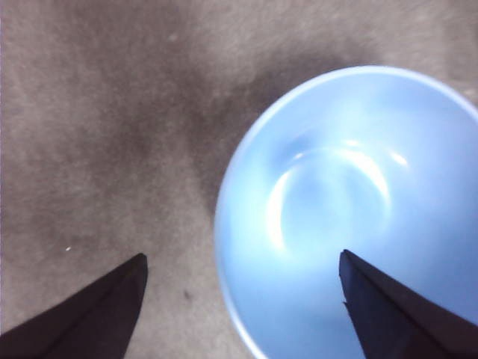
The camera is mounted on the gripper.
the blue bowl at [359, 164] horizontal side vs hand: right
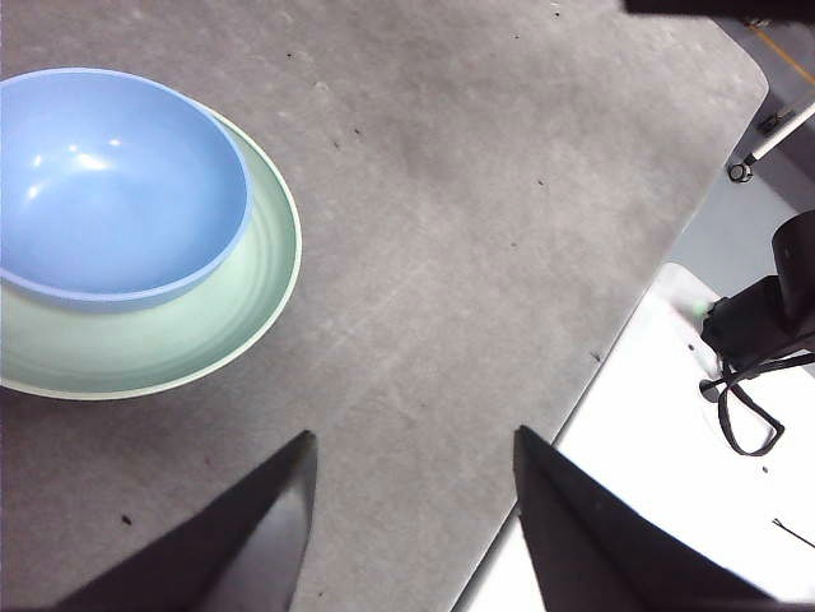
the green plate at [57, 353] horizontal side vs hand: left
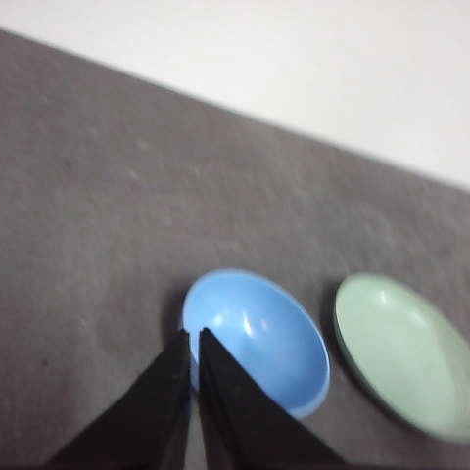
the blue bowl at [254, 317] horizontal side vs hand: right
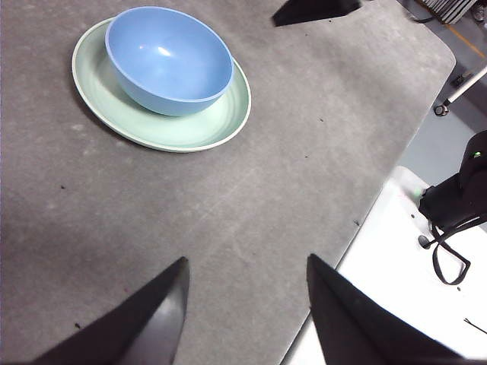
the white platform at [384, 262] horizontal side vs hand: right
